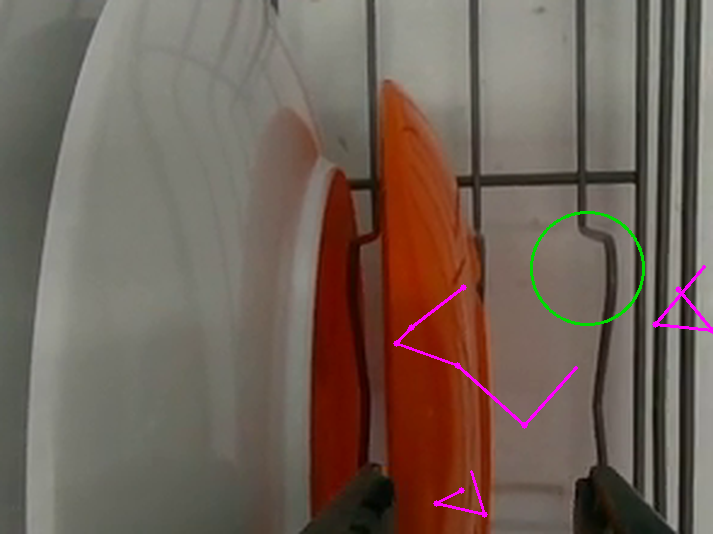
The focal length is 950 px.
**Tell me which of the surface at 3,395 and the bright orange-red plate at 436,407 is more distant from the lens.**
The bright orange-red plate at 436,407.

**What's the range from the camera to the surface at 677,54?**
Around 26.9 cm.

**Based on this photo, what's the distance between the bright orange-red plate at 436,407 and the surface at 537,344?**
Around 12.1 cm.

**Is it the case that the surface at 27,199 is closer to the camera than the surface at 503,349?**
Yes.

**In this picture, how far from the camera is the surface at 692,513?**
Around 27.0 cm.

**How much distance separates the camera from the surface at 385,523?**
Around 13.8 cm.

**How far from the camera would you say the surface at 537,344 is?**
Around 28.2 cm.

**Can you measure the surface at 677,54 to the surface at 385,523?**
Around 18.6 cm.

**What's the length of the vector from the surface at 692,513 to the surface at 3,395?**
Around 21.2 cm.

